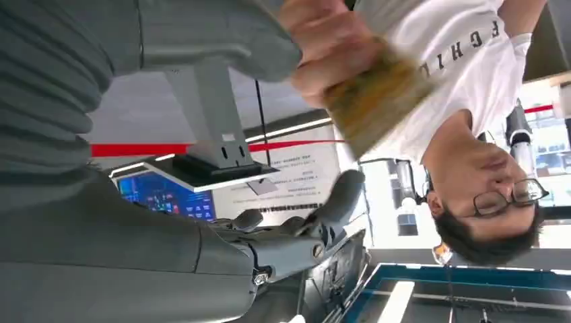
- distance from camera to the spot at (519, 309)? Reply in plain English.
- It's roughly 3.02 meters from the lens.
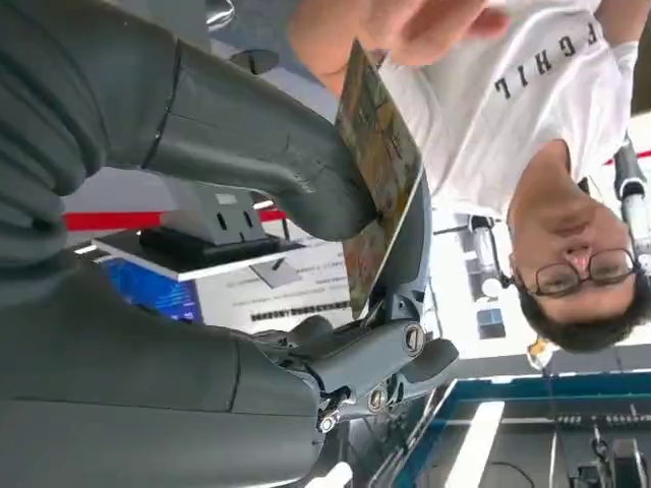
- distance from camera to the spot at (615, 36)? Reply in plain English.
- It's roughly 0.71 meters from the lens.
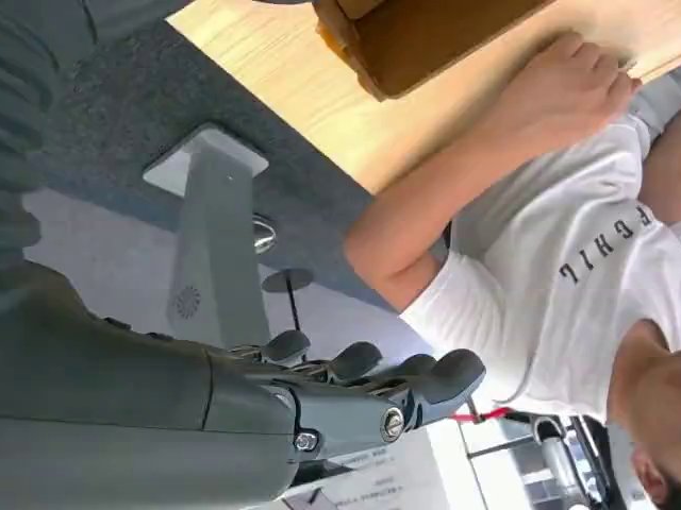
- distance from camera to the spot at (585, 74)? Reply in plain English.
- It's roughly 0.42 meters from the lens.
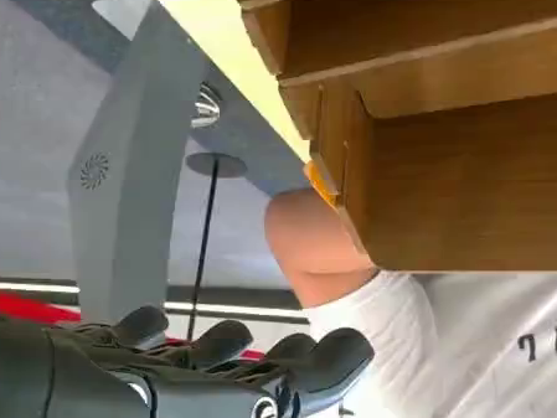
- distance from camera to the spot at (515, 209)? Reply in plain English.
- It's roughly 0.19 meters from the lens.
